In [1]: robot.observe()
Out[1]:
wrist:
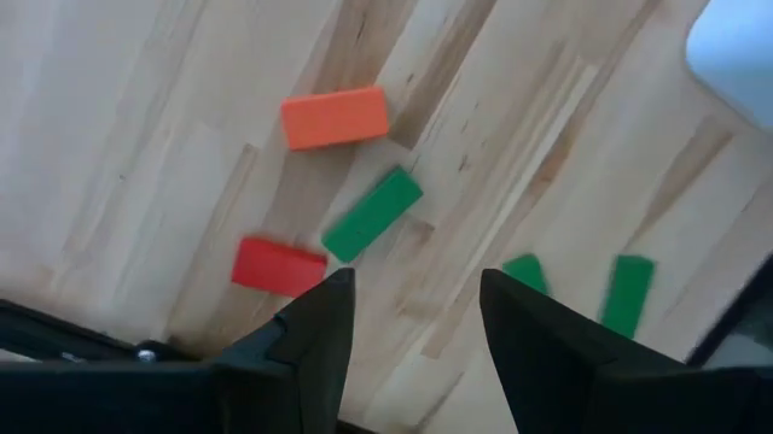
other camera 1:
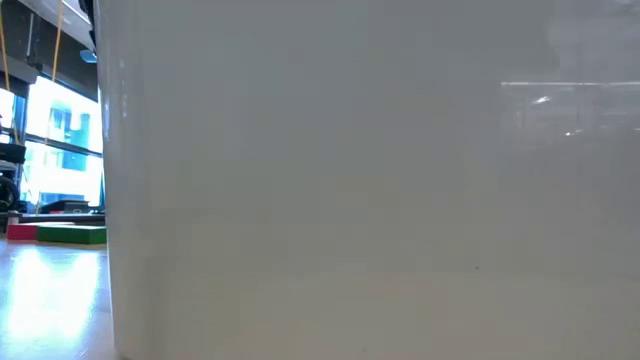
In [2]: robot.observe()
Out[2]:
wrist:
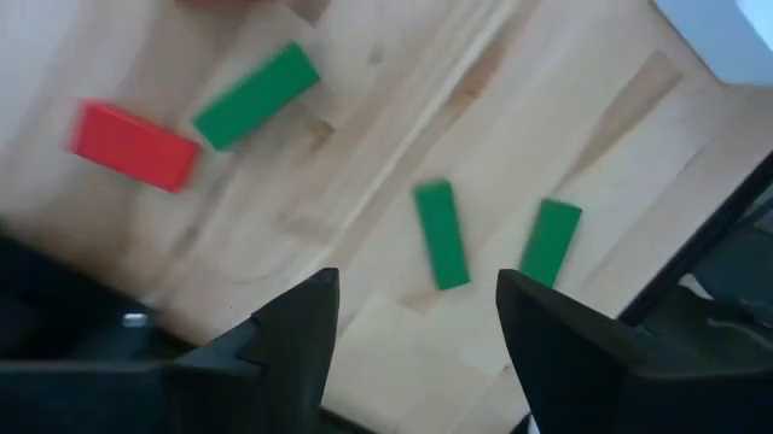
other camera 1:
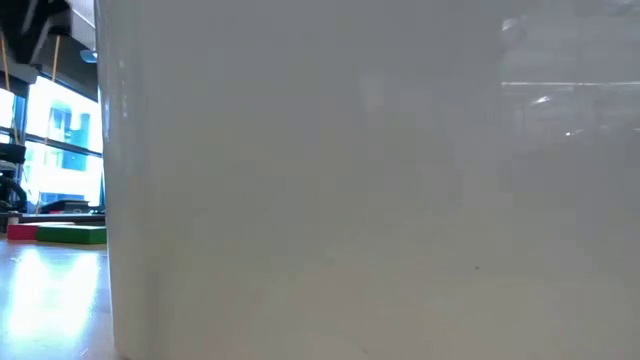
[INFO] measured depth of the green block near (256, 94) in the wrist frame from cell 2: 0.222 metres
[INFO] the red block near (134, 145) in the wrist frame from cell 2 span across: 0.034 metres
